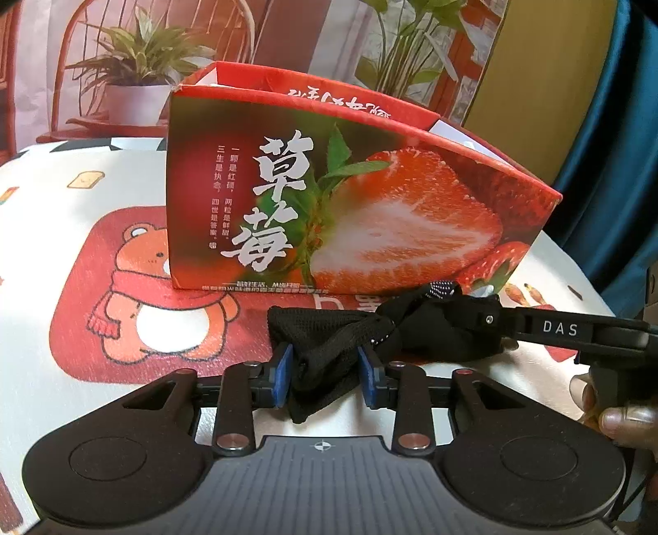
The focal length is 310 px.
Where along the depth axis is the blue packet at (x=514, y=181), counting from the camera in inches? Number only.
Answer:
no blue packet in this image
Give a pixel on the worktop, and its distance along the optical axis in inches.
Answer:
(x=62, y=231), 8 inches
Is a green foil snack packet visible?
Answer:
no
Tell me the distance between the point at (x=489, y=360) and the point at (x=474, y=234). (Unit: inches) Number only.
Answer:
4
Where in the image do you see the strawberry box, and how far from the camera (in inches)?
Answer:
(x=362, y=194), 7 inches
